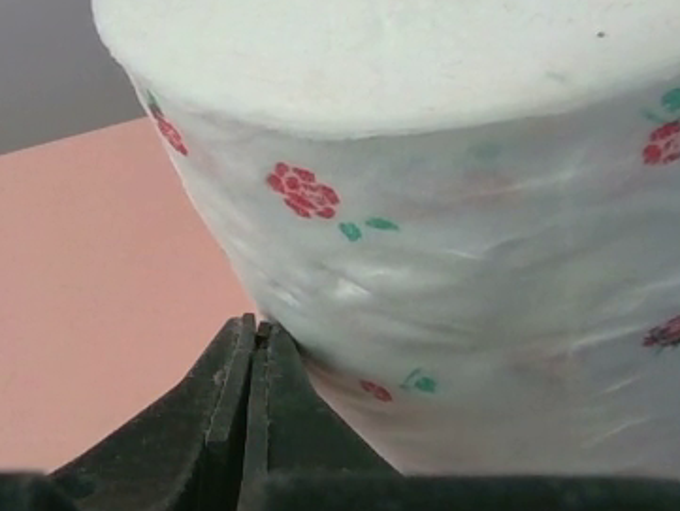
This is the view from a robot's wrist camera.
**Question:** How far do you reckon the point at (637,336) is from the point at (628,149)? Measure in cm. A rough figure will do. Don't use digits.
**Answer:** Four centimetres.

**Question:** Please compute the straight-line distance between the point at (194,479) and the point at (534,2). Measure in cm. A rough figure will do. Don't use digits.
**Answer:** Six centimetres.

**Question:** Which is closer: the point at (25,48), the point at (637,336)?
**Answer:** The point at (637,336).

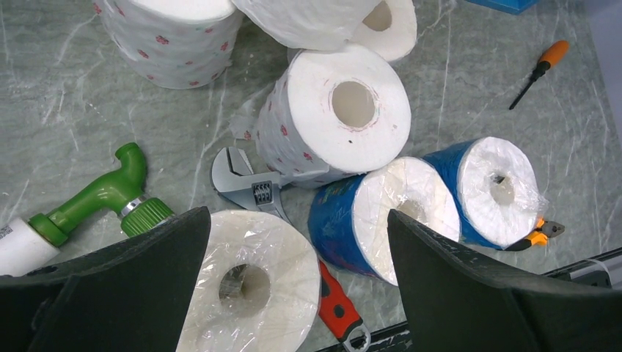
**Question:** How far do you reckon the point at (559,168) is from the point at (279,174)? Measure in cm. A rough figure will do. Don't use digits.
**Answer:** Forty-nine centimetres.

**Question:** Please compute the straight-line distance between the point at (488,82) and the point at (284,276). Measure in cm. A rough figure will do. Don't use digits.
**Answer:** Forty-six centimetres.

**Question:** Which is closer: the point at (140,249), the point at (505,320)?
**Answer:** The point at (505,320).

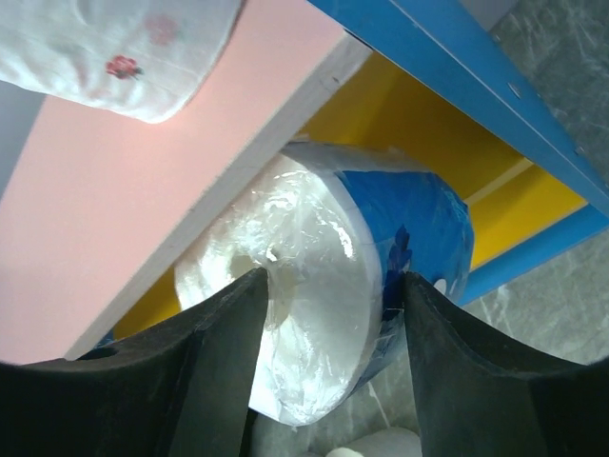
**Question:** How far do you reckon the point at (200,31) is from the point at (307,108)? Measure in cm. A rough figure will do. Don't use digits.
**Answer:** Five centimetres.

**Question:** Please compute the straight-line distance between the point at (443,311) and the point at (260,260). Measure in cm. A rough figure will do. Don't use digits.
**Answer:** Seven centimetres.

**Question:** Which is closer: the point at (443,311), the point at (260,260)?
**Answer:** The point at (443,311).

